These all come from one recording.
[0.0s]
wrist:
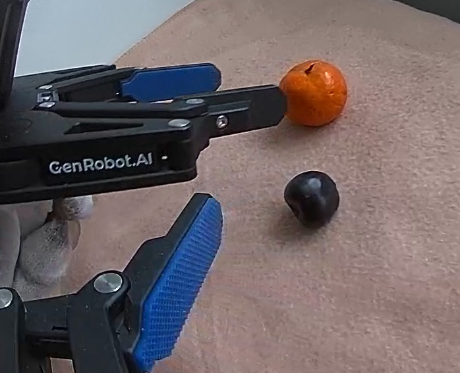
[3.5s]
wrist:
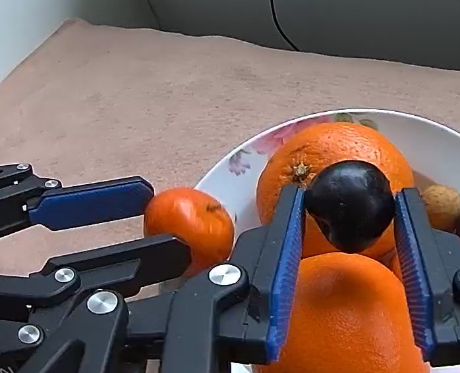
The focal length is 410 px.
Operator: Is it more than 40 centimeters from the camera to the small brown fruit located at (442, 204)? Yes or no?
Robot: no
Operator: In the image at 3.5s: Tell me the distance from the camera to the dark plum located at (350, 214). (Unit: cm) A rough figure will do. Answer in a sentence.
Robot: The dark plum located at (350, 214) sits about 11 centimeters away.
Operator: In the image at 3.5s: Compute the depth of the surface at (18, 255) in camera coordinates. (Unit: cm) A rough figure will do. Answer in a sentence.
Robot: The depth is 29 centimeters.
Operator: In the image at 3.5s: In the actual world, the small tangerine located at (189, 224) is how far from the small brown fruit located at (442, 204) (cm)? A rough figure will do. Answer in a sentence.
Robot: I get 11 centimeters.
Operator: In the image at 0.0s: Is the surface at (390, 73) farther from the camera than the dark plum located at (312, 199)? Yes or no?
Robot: yes
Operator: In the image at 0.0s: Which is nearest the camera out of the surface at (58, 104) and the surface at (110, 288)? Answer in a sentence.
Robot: The surface at (110, 288) is closest.
